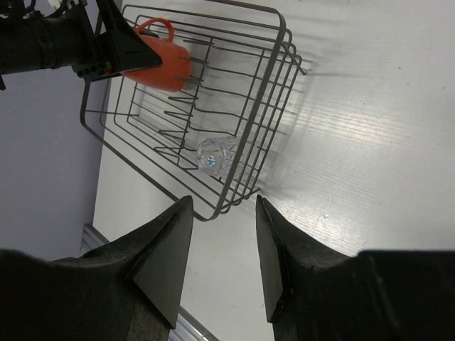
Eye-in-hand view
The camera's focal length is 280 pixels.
Should the end effector go left or right so it's aligned with the orange mug at x=168, y=77? Answer in a sentence.
=> For the orange mug at x=168, y=77, it's left.
how much further does the gripper need to advance to be level with the orange mug at x=168, y=77
Round it. Tell me briefly.
=> Estimated 33 cm.
